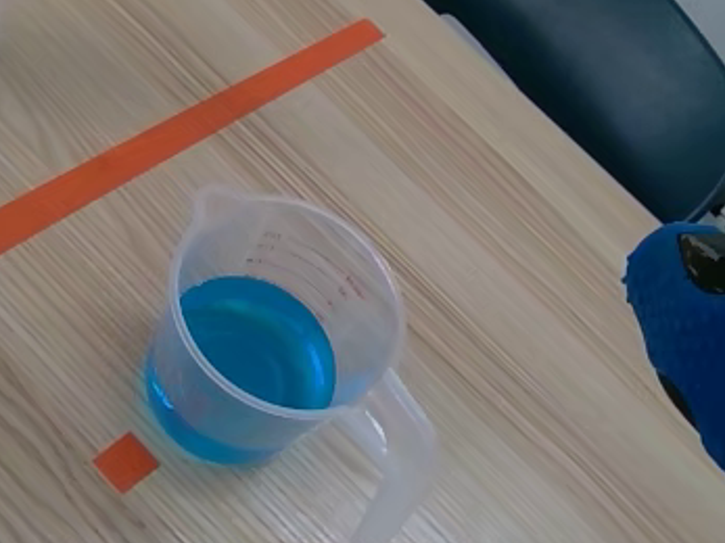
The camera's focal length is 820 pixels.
Let me know the depth of the spot at pixel [95, 40]. Use millimeters.
Answer:
445 mm.
What depth would a depth sensor at the camera report for the spot at pixel [594, 537], in millimeters?
Answer:
422 mm.
Guess how far the spot at pixel [349, 5] is from the lens. Use millimeters.
Answer:
558 mm.
From the camera, how far is the spot at pixel [452, 447], in millimeters?
Answer:
413 mm.
Let me know the depth of the spot at pixel [19, 358]. Use millimeters.
Answer:
343 mm.
From the camera, how far is the spot at pixel [159, 174], in millimeters?
Answer:
420 mm.
Check whether the distance from the camera to the spot at pixel [316, 351] exceeds 700 mm. Write 1 for yes and 0 for no.
Answer:
0
